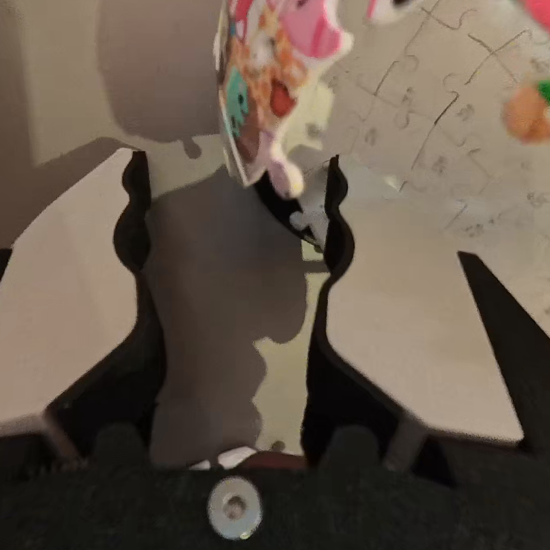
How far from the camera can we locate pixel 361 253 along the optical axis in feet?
0.30

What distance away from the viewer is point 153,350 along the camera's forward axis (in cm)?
7.8

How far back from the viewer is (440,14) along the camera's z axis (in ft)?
0.13

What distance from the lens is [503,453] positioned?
66mm

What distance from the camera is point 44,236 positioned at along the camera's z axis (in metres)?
0.09

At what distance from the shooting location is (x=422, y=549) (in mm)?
54

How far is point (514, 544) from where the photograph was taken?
0.06m

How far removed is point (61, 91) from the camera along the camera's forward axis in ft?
0.41
